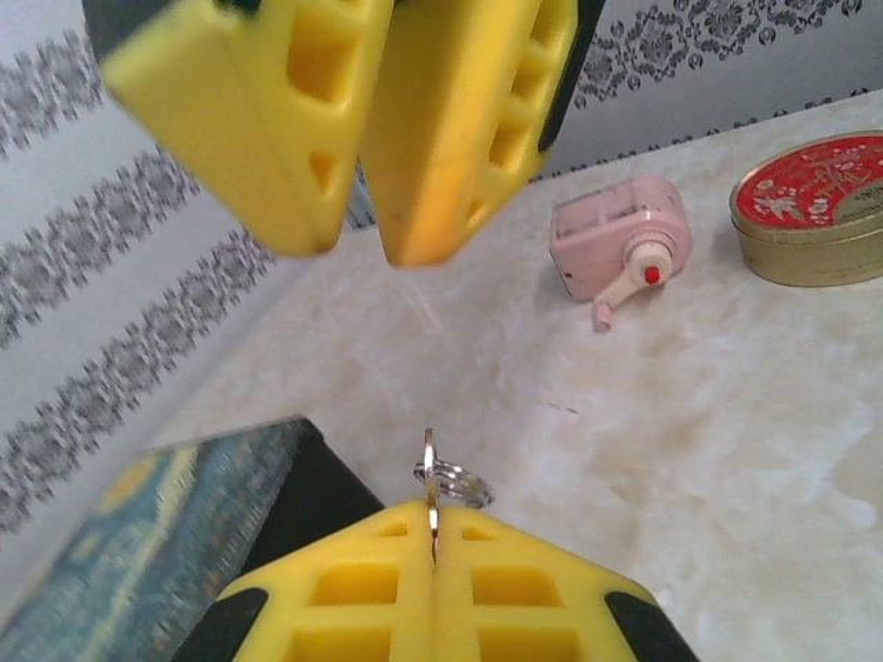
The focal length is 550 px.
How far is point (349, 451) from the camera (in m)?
0.406
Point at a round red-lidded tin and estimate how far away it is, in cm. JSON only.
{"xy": [814, 207], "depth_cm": 29.3}
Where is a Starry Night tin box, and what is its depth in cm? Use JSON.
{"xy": [145, 531], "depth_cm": 29.8}
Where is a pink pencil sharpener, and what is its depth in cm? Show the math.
Location: (621, 237)
Edge pixels: (561, 278), (685, 216)
Size in pixels = √((685 − 561)² + (278 − 216)²) = 139 px
True size ≈ 8.8 cm
Distance = focal length × true size / size in pixels = 550 × 8.8 / 139 = 34.8 cm
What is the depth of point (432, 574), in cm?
6.8
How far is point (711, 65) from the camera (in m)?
0.514
